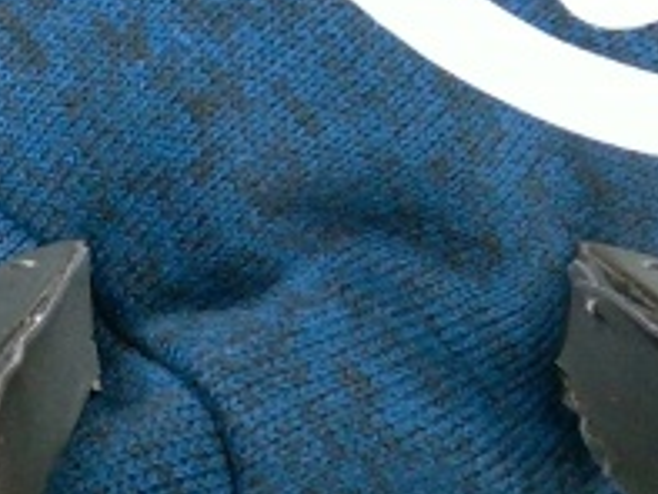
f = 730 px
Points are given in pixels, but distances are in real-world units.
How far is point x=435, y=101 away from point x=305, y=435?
4.9 cm
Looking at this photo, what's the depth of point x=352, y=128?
10.1 cm
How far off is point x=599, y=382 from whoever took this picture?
9.1 cm
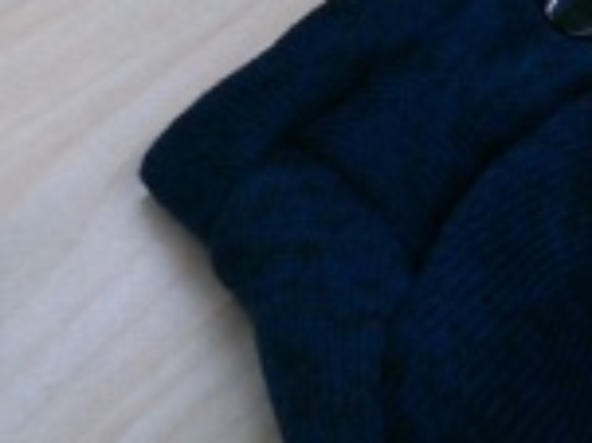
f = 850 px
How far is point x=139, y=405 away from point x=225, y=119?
5.1 cm
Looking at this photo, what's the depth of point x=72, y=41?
17.5 cm
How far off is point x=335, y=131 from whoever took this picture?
14.3 cm
